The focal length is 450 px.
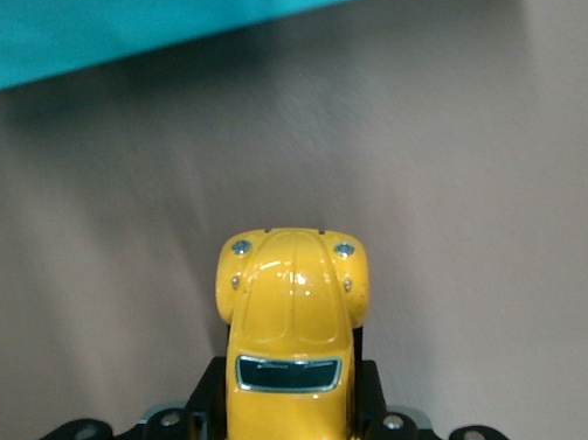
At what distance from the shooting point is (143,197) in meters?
0.183

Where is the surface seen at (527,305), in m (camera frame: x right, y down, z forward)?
(0.100, 0.037, 0.187)

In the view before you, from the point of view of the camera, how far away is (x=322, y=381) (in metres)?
0.128

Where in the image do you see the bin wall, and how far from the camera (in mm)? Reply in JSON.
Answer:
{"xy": [119, 15], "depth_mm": 128}

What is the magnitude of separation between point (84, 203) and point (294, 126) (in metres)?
0.088

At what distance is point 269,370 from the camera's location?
0.130m

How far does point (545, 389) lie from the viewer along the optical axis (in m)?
0.193

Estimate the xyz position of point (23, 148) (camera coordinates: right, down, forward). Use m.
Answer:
(-0.104, -0.027, 0.181)

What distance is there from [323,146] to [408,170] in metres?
0.035

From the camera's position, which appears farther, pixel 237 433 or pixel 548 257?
pixel 548 257

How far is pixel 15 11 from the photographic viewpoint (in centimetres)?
10.7

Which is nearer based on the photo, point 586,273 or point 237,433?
point 237,433

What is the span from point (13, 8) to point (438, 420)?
0.208 meters

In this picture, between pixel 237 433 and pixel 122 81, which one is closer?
pixel 237 433

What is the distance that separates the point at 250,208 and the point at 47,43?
0.085 m

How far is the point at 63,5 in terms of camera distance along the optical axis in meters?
0.111

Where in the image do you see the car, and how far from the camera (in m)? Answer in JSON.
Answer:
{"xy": [291, 319], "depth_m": 0.132}

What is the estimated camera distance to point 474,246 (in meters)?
0.183

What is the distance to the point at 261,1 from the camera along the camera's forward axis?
0.149 meters
